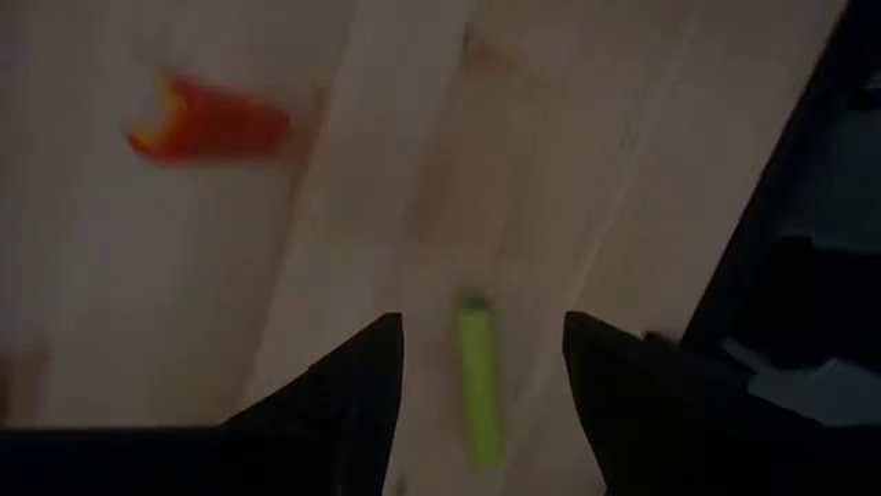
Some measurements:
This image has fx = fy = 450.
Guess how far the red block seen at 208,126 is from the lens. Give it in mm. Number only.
136
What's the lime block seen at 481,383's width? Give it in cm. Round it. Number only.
2
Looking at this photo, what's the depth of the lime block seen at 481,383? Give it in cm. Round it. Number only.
22
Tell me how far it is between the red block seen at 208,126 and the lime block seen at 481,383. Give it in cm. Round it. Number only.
16
